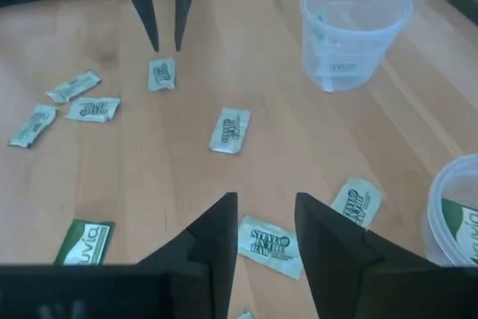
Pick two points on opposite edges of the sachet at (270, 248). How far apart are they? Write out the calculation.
Physical span ≈ 3.4 cm
Edge pixels: (263, 264), (280, 227)
Span in the image = √((280 - 263)² + (264 - 227)²) = 41 px
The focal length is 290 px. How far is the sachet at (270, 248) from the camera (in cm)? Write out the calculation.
Depth = focal length × physical span / span in the image = 290 × 3.4 / 41 = 24.0 cm
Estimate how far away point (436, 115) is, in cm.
30.3
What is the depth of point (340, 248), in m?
0.071
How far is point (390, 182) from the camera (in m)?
0.264
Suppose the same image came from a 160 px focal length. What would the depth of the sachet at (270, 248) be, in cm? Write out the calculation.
Depth = focal length × physical span / span in the image = 160 × 3.4 / 41 = 13.3 cm
